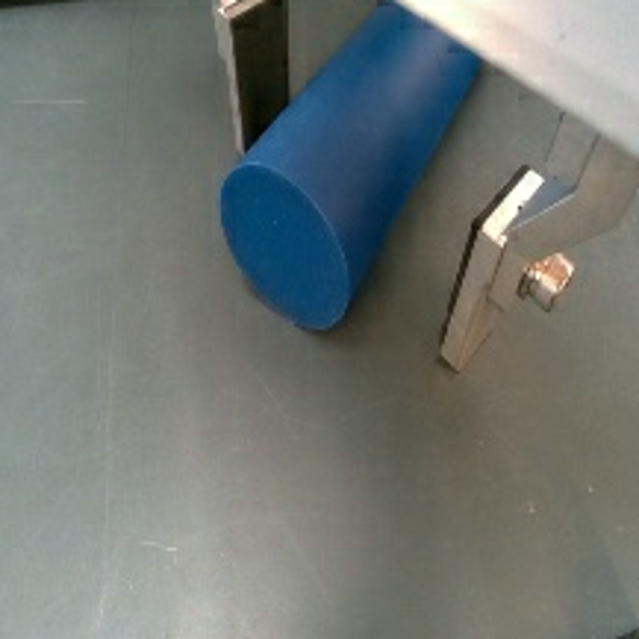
What's the as-the-crow-flies distance from the spot at [407, 401] to the spot at [178, 48]? Answer in inches.
around 6.4 inches
Who's farther from the camera here, the spot at [245, 608] or the spot at [178, 48]?
the spot at [178, 48]
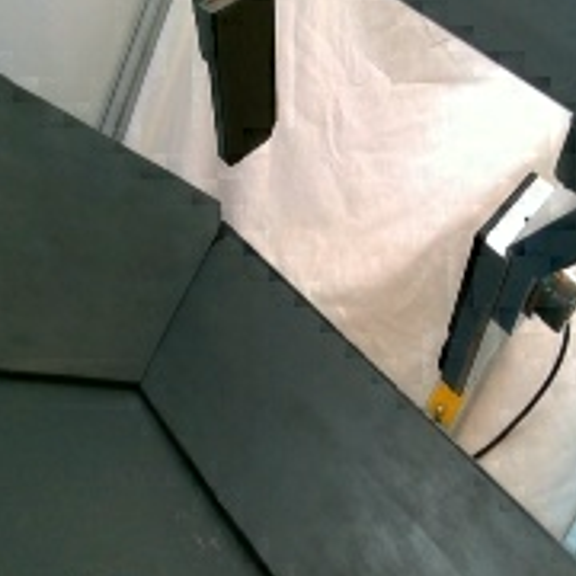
What's the as-the-crow-flies distance from the spot at [516, 337] to the spot at [337, 145]? Answer in inches.
around 12.9 inches
Who's farther from the camera here, the spot at [123, 510] or the spot at [516, 337]?
the spot at [516, 337]
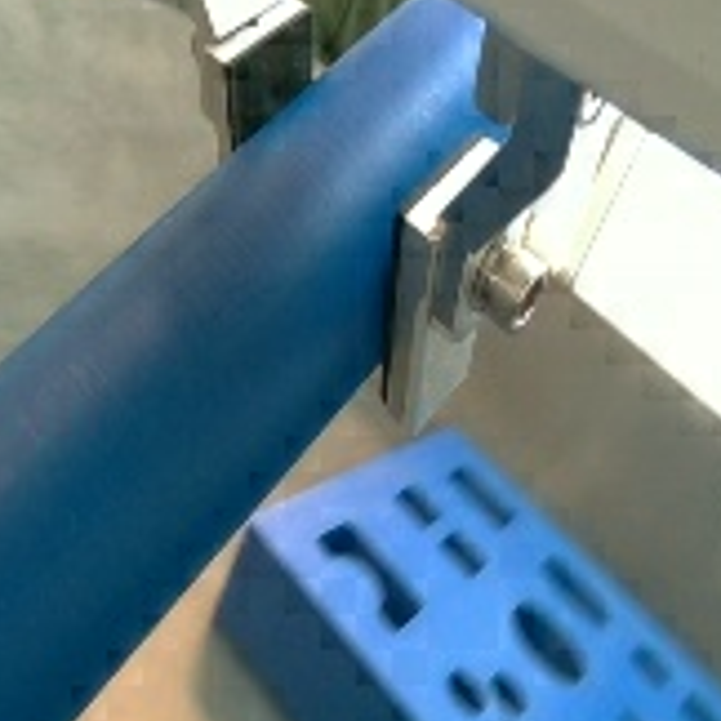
What's the as-the-crow-flies distance from the spot at [269, 362] to the spot at [91, 709]? Answer in inches.
around 8.2 inches
Who's farther from the camera here, the spot at [198, 603] or the spot at [100, 629]?
the spot at [198, 603]
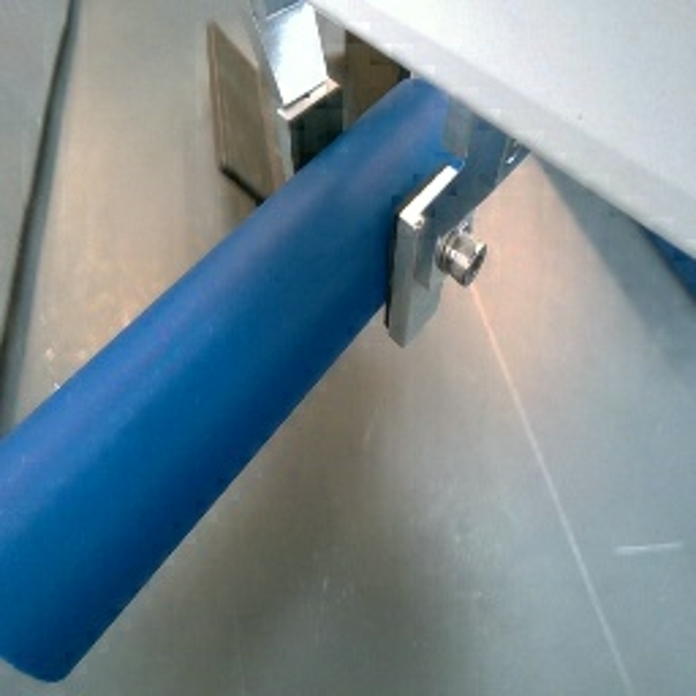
What's the as-the-crow-flies distance from the spot at [379, 156] to the spot at [433, 618]? Answer in inches.
around 5.2 inches
Who's farther from the camera here, the spot at [379, 156] or the spot at [411, 406]?
the spot at [411, 406]
